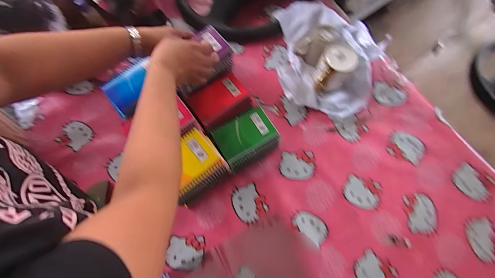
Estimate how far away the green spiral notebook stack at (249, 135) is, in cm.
57.6
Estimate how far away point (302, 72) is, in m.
0.59
